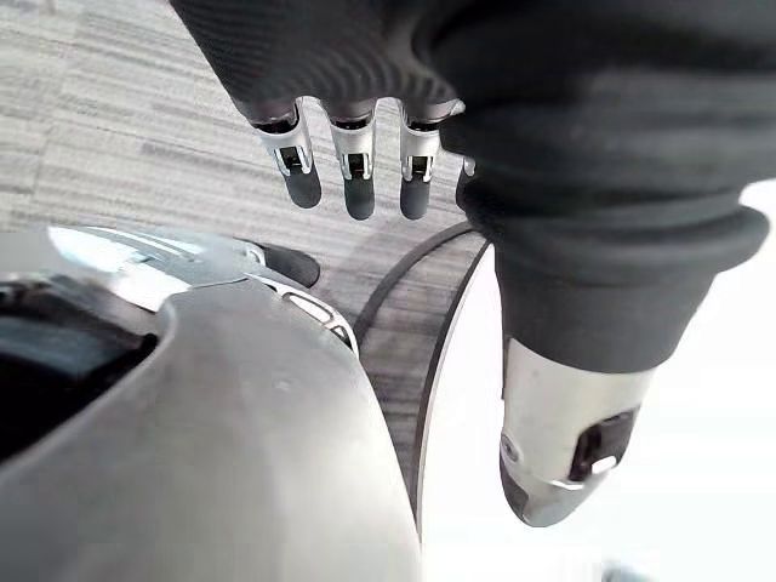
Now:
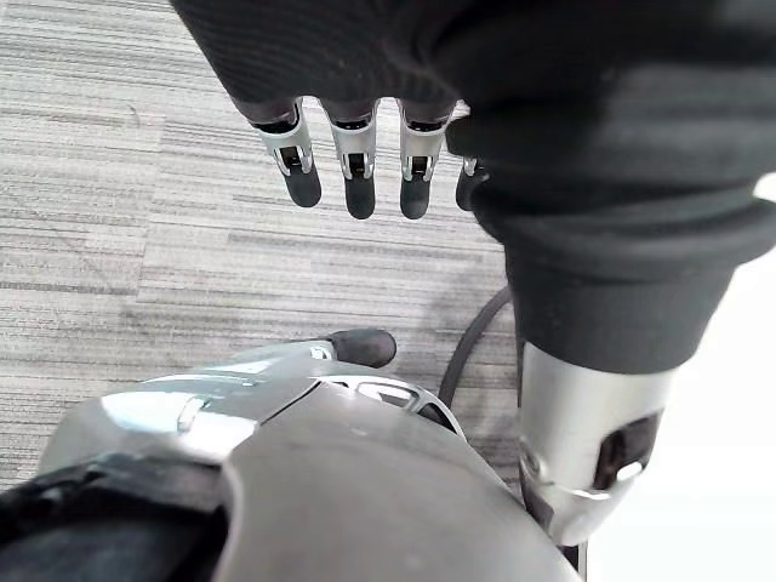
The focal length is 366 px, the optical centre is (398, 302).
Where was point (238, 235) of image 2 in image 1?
[154, 147]
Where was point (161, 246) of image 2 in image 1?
[65, 146]
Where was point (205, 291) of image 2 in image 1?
[111, 201]
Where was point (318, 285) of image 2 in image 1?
[239, 212]
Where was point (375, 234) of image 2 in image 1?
hidden
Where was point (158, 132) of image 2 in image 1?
[74, 24]
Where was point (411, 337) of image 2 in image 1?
[331, 276]
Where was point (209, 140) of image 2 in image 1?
[131, 40]
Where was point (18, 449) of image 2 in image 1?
out of view
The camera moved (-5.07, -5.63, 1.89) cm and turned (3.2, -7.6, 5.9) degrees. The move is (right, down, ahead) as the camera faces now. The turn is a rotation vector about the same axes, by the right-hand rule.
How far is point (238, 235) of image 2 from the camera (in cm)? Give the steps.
Match in image 1: (154, 147)
Lens distortion: small
Without the rotation = (154, 147) rotated by (-3.2, 7.6, -5.9) degrees = (211, 202)
Parallax in y = 202 - 235 = -33 px
Pixels from centre = 202 - 302 = -100 px
Depth = (focal length · move down - pixels from centre · move ahead) / parallax = (366 · (-5.63) - (-100) · 1.89) / (-33) = (-2060.58 - (-189)) / (-33) = -1871.58 / (-33) = 56.7 cm
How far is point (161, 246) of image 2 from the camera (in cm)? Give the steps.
Match in image 1: (65, 146)
Lens distortion: small
Without the rotation = (65, 146) rotated by (-3.2, 7.6, -5.9) degrees = (138, 212)
Parallax in y = 212 - 246 = -34 px
Pixels from centre = 212 - 302 = -90 px
Depth = (focal length · move down - pixels from centre · move ahead) / parallax = (366 · (-5.63) - (-90) · 1.89) / (-34) = (-2060.58 - (-170.1)) / (-34) = -1890.48 / (-34) = 55.6 cm
